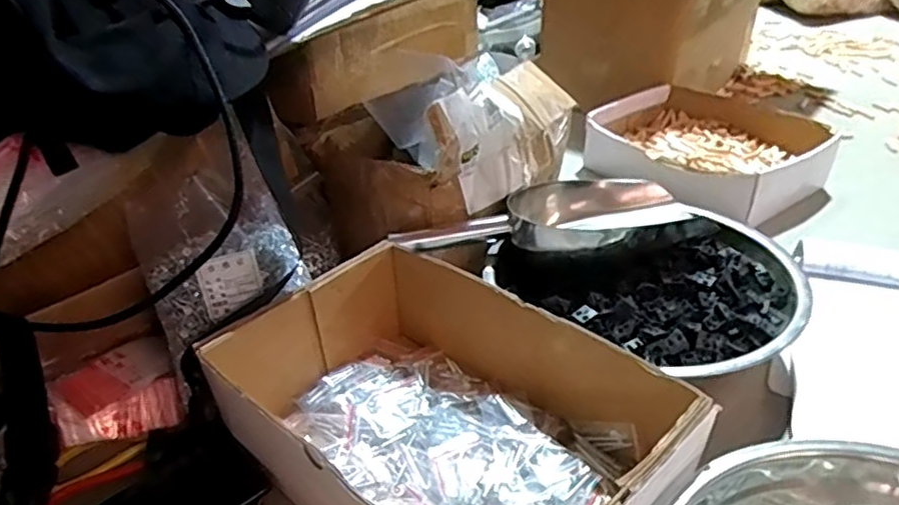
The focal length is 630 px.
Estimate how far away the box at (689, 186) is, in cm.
77.2
